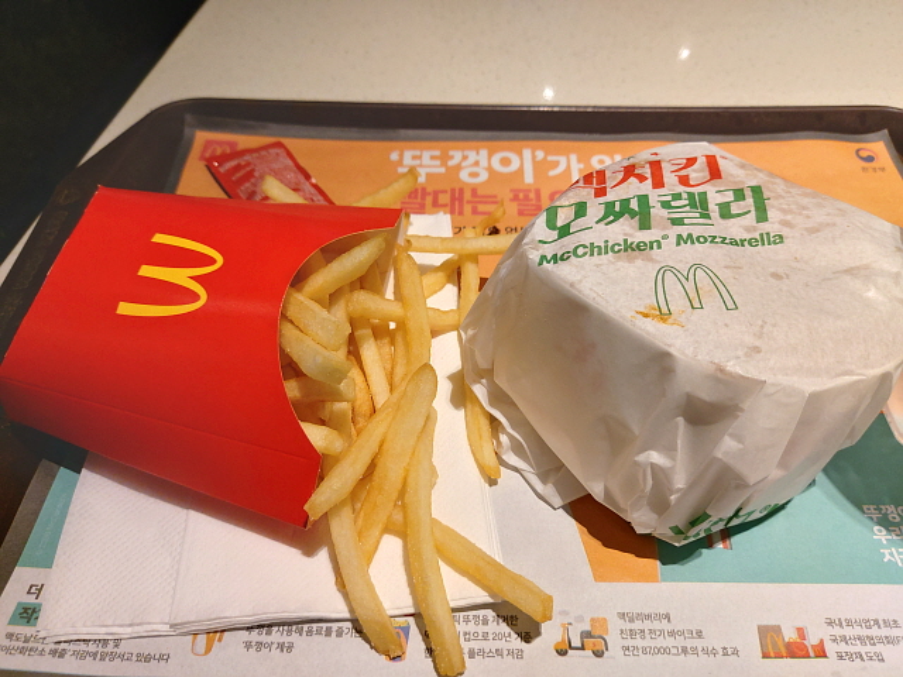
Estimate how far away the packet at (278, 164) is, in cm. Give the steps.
Edge pixels: (207, 159), (332, 202)
True size: about 6.0 cm
Size in pixels = sqrt((332 - 207)^2 + (202 - 159)^2) = 132 px
Focal length: about 650 px
Depth = focal length * true size / size in pixels = 650 * 6.0 / 132 = 29.5 cm
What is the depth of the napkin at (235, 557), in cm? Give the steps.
Edge pixels: (40, 621), (480, 470)
True size: about 17.0 cm
Size in pixels = sqrt((480 - 40)^2 + (621 - 470)^2) = 465 px
Depth = focal length * true size / size in pixels = 650 * 17.0 / 465 = 23.8 cm
